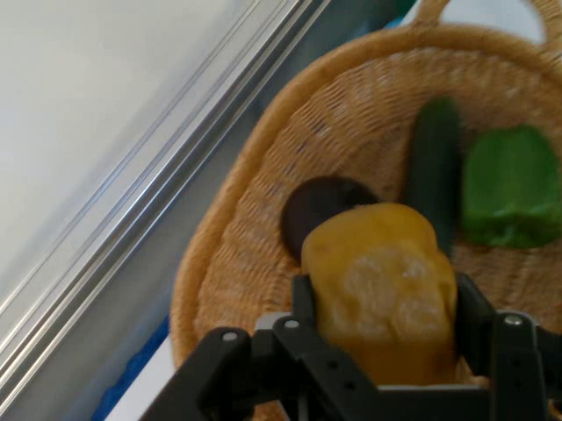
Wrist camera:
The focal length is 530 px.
depth of the basket at pixel 236,263
Report lengths in centimeters.
42.6 cm
distance camera the pepper at pixel 385,289
Report lengths in centimeters.
16.0 cm
Is the spot at 222,302 nearer to the camera than the spot at 200,67, or the other way round?
The spot at 222,302
Depth reading at the spot at 238,109? Report lengths in centimeters.
59.9 cm
I'd like to know how much farther the spot at 355,89 is than the spot at 438,198 from where the camera is. Report lengths in centimeters.
6.7 cm
